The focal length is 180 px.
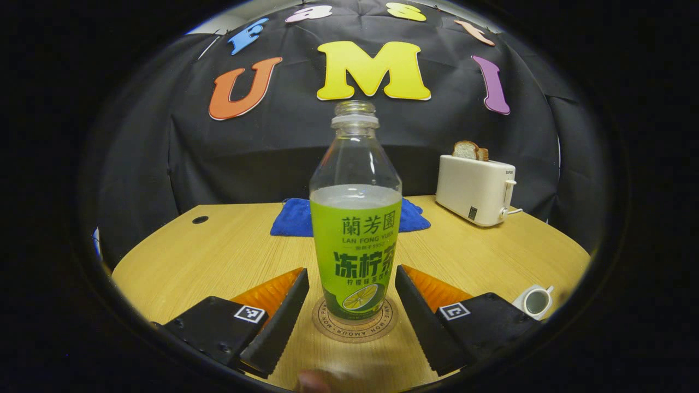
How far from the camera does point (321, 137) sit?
0.429 m

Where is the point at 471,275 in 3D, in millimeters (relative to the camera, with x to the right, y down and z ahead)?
(169, 118, 176)

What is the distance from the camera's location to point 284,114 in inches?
16.21

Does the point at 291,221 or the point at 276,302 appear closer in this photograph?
the point at 276,302

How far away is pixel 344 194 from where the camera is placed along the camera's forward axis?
0.304ft

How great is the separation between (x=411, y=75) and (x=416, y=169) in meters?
0.341

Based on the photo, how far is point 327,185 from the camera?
9.7 centimetres

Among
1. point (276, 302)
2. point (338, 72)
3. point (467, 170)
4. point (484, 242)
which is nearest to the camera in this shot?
point (276, 302)

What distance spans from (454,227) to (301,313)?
0.329 m

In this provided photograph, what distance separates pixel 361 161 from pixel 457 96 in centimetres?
59.0

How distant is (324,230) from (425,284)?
0.088 metres

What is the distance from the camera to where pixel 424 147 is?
0.448 m

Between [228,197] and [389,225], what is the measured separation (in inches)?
23.44

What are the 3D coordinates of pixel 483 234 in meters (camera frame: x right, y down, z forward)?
(0.277, 0.079, 0.276)

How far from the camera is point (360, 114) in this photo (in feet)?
0.318

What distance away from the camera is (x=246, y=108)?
403 millimetres

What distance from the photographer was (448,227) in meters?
0.320

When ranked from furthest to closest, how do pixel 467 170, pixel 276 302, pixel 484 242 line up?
pixel 467 170 > pixel 484 242 > pixel 276 302

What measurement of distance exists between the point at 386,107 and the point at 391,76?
0.124 m

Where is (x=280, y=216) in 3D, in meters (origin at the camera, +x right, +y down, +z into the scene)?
(-0.158, 0.041, 0.385)

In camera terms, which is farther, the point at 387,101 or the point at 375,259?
the point at 387,101

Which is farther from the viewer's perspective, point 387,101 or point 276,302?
point 387,101

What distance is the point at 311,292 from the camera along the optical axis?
0.177m
